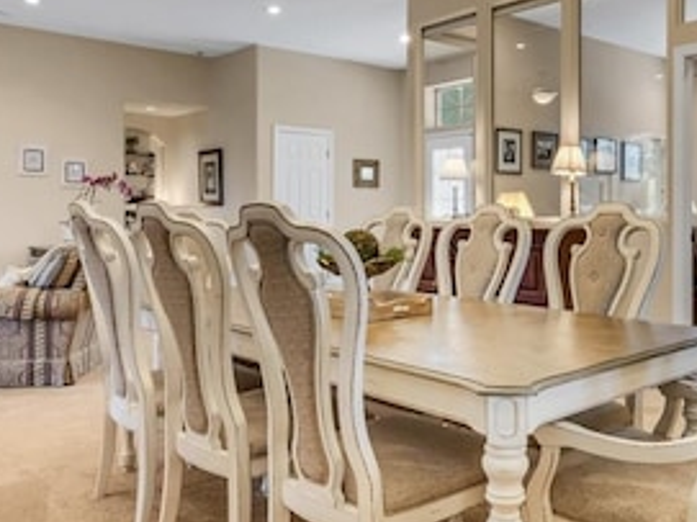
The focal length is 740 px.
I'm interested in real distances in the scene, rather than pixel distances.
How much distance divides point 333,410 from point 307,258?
15.1 inches

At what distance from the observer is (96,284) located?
9.43ft

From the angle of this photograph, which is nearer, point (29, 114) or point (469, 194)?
point (469, 194)

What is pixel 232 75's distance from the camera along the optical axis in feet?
29.2

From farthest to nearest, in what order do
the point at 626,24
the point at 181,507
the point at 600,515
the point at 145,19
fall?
the point at 145,19, the point at 626,24, the point at 181,507, the point at 600,515

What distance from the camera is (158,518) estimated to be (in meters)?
2.96

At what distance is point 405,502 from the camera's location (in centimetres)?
189

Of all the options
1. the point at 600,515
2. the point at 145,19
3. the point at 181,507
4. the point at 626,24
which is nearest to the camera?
the point at 600,515

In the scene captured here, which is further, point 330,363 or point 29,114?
point 29,114

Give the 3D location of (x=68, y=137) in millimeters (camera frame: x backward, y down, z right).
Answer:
(-8261, -1375, -2976)

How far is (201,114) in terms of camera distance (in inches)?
376

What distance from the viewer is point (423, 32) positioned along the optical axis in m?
6.23

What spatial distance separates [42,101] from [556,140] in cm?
548

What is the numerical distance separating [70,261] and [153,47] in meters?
4.44

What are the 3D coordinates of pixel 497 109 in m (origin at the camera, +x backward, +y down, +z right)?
(-5.64, -1.21, 1.20)

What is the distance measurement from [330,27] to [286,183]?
6.50ft

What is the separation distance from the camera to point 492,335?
88.7 inches

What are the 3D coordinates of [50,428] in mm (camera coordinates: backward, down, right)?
(-4211, 844, -1528)

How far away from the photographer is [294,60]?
8.75 meters

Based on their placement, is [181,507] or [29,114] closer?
[181,507]

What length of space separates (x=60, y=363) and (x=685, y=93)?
4.34 m

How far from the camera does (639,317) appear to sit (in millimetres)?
2665

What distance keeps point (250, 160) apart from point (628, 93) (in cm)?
452
